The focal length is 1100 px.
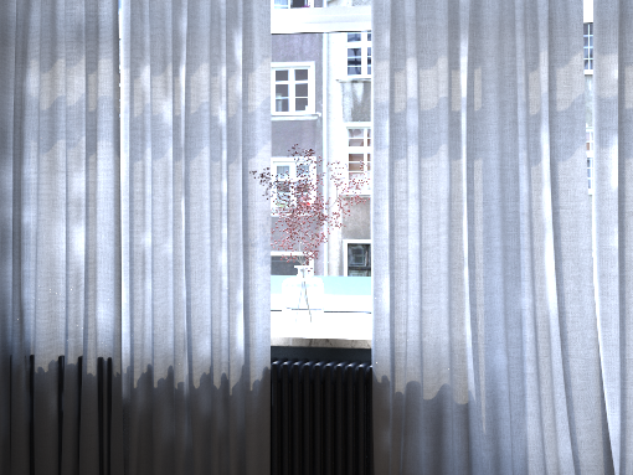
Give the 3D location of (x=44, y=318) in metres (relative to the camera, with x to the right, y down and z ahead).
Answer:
(-1.16, 0.34, 4.91)

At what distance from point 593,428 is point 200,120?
6.61ft

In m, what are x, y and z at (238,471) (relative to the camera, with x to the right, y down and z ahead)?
(-0.31, 0.96, 4.66)

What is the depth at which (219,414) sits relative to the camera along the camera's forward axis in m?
4.65

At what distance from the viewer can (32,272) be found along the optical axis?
4.97m

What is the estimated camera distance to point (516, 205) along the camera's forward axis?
13.7 ft

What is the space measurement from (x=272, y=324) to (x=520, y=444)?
51.4 inches

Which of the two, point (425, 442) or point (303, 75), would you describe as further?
point (303, 75)

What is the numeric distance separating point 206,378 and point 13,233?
107 centimetres

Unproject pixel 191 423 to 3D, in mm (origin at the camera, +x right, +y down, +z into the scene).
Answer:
(-506, 762, 4681)

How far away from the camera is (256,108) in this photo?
454 cm

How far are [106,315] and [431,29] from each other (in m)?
1.86

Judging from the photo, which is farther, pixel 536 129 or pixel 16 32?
pixel 16 32

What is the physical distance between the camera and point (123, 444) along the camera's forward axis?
4841 mm

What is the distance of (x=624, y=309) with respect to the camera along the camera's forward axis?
161 inches

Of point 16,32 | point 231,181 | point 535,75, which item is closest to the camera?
point 535,75

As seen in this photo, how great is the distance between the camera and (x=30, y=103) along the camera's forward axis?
493 centimetres

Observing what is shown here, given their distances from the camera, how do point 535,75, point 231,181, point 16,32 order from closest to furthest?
1. point 535,75
2. point 231,181
3. point 16,32

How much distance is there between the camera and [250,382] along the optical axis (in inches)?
181

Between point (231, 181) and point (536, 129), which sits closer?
point (536, 129)

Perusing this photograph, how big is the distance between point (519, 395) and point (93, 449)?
1.85 m

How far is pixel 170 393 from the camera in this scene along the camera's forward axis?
15.6 ft

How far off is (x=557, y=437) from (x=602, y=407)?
209mm
